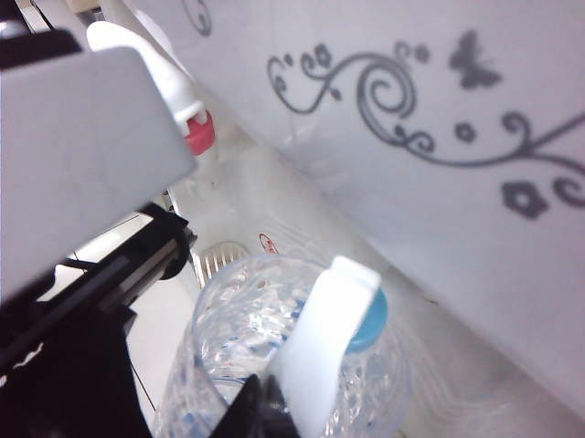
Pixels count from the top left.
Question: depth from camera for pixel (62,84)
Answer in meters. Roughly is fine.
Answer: about 0.05 m

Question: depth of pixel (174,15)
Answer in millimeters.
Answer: about 122 mm

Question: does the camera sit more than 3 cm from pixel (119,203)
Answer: yes

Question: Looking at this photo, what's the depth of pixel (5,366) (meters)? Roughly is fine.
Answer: about 0.10 m

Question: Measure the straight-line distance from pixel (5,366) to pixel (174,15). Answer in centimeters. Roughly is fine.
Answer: about 10 cm

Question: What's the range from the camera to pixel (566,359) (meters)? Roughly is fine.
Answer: about 0.07 m

